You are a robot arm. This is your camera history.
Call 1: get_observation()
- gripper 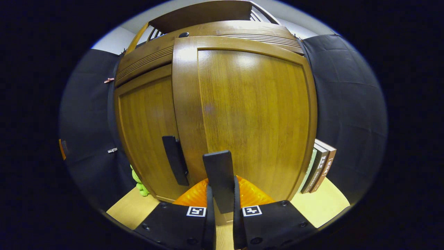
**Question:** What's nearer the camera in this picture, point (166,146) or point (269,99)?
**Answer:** Point (269,99), I think.

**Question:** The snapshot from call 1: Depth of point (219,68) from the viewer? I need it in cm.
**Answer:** Around 13.6 centimetres.

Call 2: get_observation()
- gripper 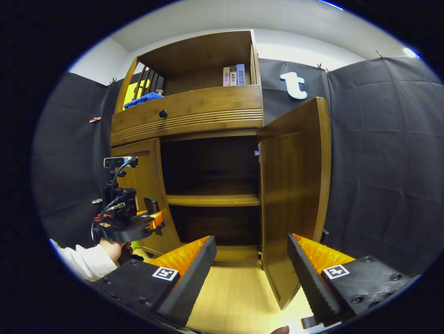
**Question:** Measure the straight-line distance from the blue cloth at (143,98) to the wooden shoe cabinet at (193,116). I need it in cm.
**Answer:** 26.9 centimetres or so.

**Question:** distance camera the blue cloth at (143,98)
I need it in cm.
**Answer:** Looks like 45.0 centimetres.

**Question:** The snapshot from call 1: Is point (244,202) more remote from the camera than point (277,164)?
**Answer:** no

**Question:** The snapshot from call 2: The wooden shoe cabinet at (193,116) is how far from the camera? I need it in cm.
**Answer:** Somewhere near 38.7 centimetres.

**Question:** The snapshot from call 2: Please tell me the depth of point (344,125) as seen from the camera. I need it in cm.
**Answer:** Depth: 73.9 centimetres.

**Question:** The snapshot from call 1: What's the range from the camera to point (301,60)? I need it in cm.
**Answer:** About 15.7 centimetres from the camera.

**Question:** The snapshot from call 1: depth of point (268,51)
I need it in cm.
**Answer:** Its depth is about 14.2 centimetres.

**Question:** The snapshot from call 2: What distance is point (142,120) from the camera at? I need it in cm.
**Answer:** Point (142,120) sits about 41.5 centimetres away.

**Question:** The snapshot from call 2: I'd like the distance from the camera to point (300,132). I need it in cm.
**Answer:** About 13.5 centimetres.

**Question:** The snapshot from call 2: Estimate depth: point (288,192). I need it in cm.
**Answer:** Somewhere near 18.7 centimetres.

